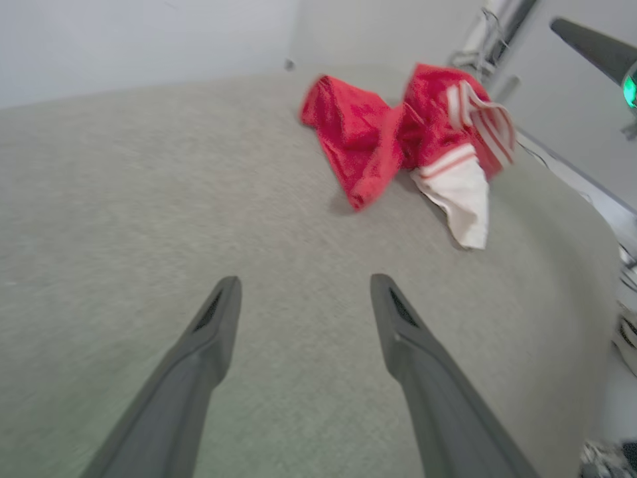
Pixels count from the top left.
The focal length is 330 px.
The estimated depth of the spot at pixel [68, 347] from the camera is 147 mm.
The vector from the spot at pixel [454, 318] to the spot at pixel [91, 295] has a length of 222 mm.
The spot at pixel [454, 318] appears at a camera distance of 227 mm.
Judging by eye, the spot at pixel [253, 203] is 234 mm from the camera.
The spot at pixel [451, 339] is at a depth of 217 mm.
